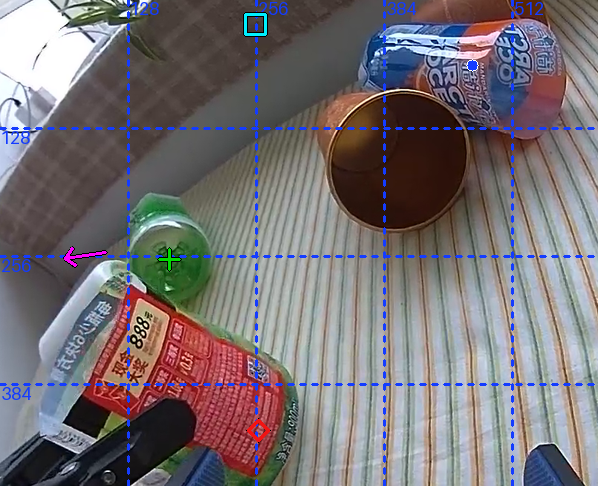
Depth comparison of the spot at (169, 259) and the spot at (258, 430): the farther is the spot at (169, 259).
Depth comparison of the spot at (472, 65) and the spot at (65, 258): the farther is the spot at (65, 258).
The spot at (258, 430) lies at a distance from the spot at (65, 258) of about sixty-two centimetres.
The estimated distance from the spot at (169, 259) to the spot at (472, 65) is twenty-three centimetres.
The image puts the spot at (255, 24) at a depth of forty-one centimetres.
